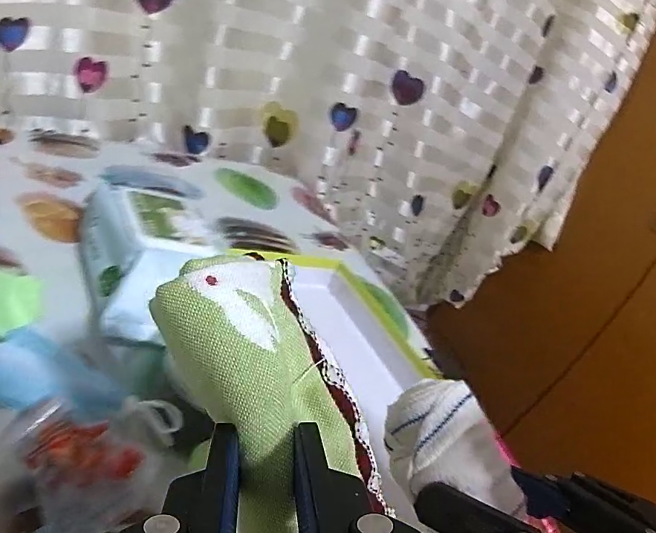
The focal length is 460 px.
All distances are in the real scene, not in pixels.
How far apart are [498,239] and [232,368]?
984 millimetres

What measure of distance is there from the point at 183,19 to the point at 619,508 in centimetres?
67.8

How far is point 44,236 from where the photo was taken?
33.5 cm

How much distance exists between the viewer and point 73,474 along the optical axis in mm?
181

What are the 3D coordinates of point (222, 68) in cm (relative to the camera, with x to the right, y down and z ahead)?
(-14.0, -28.5, 59.8)

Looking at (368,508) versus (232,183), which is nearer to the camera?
(368,508)

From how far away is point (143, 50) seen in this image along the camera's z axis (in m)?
0.551

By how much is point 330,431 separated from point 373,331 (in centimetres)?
31.3

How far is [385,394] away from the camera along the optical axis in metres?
0.382

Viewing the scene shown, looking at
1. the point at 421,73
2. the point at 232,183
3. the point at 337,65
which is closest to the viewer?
the point at 232,183

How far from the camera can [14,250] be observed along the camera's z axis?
30.3 cm

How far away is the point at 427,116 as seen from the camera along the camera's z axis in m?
0.818

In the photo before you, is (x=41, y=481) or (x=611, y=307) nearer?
(x=41, y=481)

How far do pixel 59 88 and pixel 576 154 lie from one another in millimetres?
993

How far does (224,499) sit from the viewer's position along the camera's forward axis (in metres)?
0.081

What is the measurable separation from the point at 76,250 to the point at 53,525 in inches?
9.43

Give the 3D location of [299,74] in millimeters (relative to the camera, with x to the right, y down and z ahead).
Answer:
(-36, -298, 668)

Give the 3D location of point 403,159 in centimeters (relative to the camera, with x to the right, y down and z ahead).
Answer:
(14.8, -20.7, 86.5)

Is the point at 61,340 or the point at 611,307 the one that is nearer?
the point at 61,340

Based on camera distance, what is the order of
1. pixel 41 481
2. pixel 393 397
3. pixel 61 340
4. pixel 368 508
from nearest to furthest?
pixel 368 508, pixel 41 481, pixel 61 340, pixel 393 397

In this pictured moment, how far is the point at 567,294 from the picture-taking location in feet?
3.198

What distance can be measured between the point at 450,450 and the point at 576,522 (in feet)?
0.286

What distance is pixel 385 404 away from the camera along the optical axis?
373 millimetres
